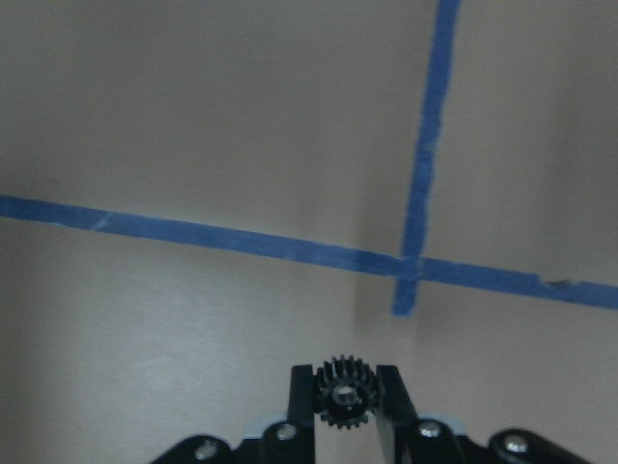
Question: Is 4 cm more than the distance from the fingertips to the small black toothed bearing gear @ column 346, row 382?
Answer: yes

